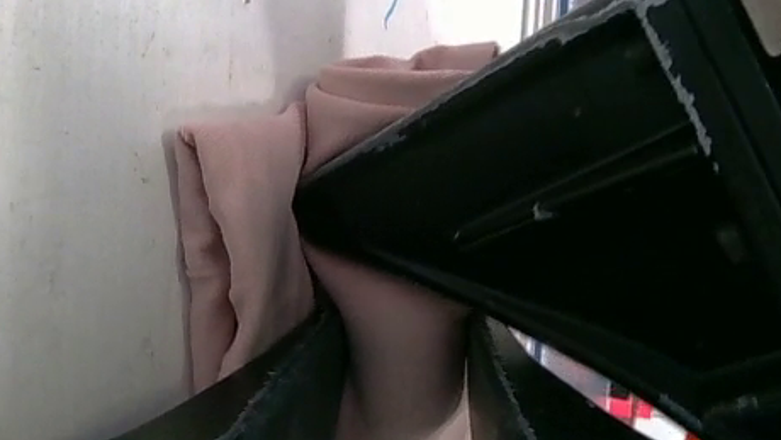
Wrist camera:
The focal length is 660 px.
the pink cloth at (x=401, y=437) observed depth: 0.136 m
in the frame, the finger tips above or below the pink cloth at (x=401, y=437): above
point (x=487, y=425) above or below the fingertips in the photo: below
